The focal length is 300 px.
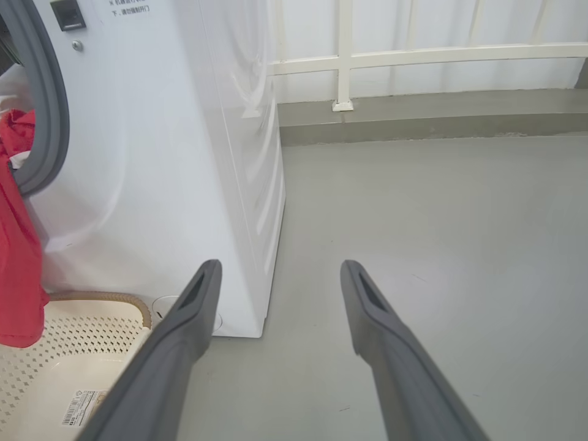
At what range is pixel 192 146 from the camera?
0.804 feet

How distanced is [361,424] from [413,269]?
10.59 inches

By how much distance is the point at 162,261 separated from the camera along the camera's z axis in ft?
1.11

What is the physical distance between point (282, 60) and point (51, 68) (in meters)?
0.68

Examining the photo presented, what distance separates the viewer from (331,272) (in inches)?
21.62

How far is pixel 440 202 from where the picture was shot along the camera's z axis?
671 mm

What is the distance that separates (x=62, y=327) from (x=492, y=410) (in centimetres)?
58.6

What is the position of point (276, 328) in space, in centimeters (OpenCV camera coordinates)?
(-3.0, 16.8, 47.0)

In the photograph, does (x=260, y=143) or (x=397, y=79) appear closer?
(x=260, y=143)

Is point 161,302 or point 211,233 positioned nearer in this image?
point 211,233

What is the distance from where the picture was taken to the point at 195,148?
9.70 inches

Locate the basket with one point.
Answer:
(82,349)

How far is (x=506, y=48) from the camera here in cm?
79.3

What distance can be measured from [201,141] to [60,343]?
43.3 centimetres

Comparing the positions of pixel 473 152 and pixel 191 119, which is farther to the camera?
pixel 473 152

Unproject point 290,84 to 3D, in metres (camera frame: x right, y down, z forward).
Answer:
(-0.017, -0.404, 0.884)

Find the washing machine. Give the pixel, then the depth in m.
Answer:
(155,152), 0.251 m

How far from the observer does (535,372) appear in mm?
392

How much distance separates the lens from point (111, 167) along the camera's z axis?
276mm
